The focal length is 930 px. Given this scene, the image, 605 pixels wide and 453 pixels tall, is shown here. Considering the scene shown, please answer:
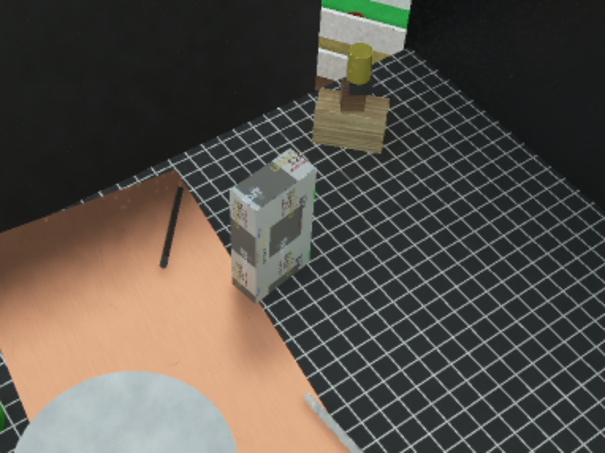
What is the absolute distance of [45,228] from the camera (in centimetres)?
116.0

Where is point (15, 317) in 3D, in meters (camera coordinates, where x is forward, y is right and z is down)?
(1.075, -0.334, 0.105)

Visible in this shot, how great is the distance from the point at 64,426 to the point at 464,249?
1.723 feet

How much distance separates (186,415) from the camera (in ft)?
3.257

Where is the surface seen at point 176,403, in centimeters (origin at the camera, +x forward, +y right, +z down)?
(100.0, -13.6, 18.9)

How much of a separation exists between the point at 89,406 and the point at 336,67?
1611mm

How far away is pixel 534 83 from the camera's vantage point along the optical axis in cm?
122.1

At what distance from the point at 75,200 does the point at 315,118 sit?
519 millimetres

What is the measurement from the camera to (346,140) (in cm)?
126.0

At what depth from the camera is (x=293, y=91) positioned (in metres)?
1.719

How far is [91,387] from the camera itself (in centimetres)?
100.2

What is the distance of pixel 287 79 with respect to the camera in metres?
1.686

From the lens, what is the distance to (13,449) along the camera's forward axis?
0.972 m

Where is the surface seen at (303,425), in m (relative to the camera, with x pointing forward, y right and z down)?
(1.005, 0.001, 0.214)

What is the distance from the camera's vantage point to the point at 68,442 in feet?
3.192
